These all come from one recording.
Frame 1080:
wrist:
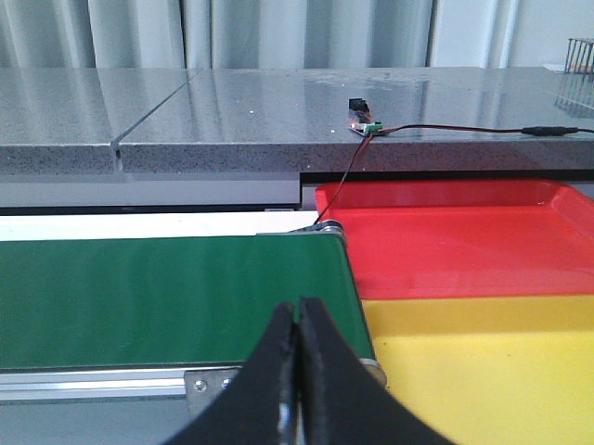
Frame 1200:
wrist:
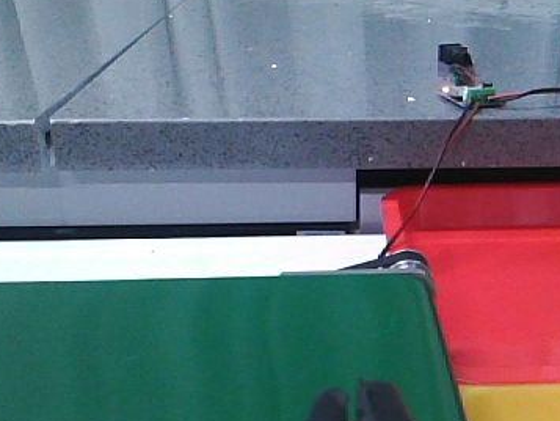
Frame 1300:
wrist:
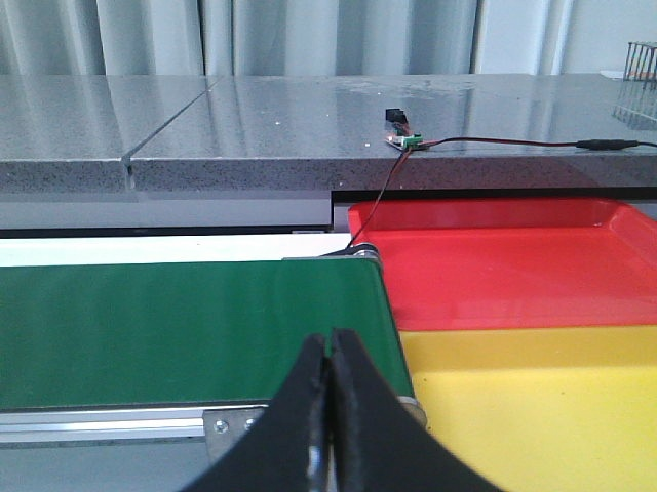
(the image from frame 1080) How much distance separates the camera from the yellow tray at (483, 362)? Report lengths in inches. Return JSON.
{"estimate_in": 13.5}
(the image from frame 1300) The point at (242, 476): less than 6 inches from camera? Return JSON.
{"estimate": true}
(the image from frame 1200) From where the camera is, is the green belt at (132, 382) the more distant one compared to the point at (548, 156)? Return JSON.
{"estimate": false}
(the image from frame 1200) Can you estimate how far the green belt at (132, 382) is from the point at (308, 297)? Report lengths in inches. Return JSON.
{"estimate_in": 3.7}
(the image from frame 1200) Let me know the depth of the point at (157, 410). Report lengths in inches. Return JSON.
{"estimate_in": 11.7}
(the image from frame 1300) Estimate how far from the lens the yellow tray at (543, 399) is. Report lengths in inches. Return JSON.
{"estimate_in": 13.5}
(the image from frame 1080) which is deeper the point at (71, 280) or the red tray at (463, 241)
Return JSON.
{"estimate": "red tray at (463, 241)"}
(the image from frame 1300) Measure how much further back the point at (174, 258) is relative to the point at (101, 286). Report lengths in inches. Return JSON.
{"estimate_in": 7.2}
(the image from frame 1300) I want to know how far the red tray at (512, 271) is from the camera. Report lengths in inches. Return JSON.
{"estimate_in": 19.7}
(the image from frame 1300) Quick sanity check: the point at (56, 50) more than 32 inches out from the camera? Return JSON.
{"estimate": true}
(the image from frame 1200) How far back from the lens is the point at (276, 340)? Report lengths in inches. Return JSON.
{"estimate_in": 13.3}
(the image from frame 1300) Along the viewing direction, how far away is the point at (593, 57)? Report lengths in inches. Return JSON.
{"estimate_in": 42.9}
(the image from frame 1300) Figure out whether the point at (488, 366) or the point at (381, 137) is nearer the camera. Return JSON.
{"estimate": "point at (488, 366)"}
